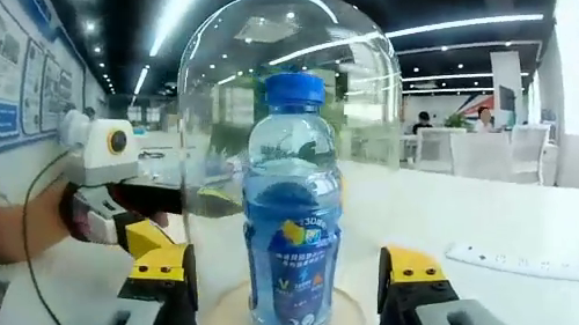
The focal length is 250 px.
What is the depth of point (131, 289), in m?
0.058
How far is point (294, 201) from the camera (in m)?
0.136
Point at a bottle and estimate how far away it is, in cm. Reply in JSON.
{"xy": [293, 175], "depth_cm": 14.1}
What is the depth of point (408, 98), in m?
5.162
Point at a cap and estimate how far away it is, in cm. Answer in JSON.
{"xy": [285, 88], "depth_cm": 15.0}
